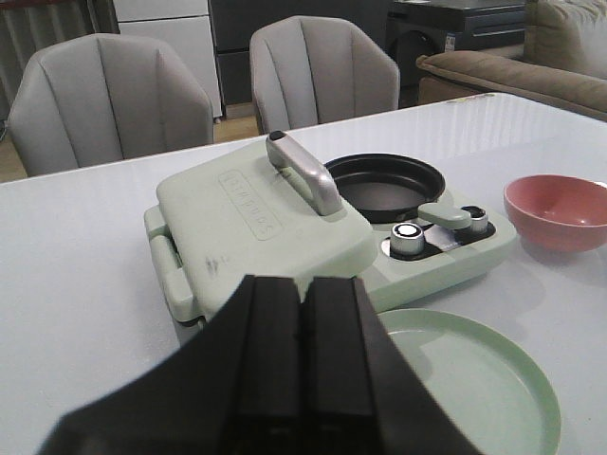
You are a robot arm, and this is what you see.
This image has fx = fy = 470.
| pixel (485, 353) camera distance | 42 centimeters |
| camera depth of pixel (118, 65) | 125 centimeters |
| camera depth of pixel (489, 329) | 43 centimeters |
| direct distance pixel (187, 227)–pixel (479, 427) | 31 centimeters |
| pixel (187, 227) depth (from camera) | 46 centimeters |
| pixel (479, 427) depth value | 36 centimeters |
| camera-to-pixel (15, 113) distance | 110 centimeters |
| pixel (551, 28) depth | 176 centimeters |
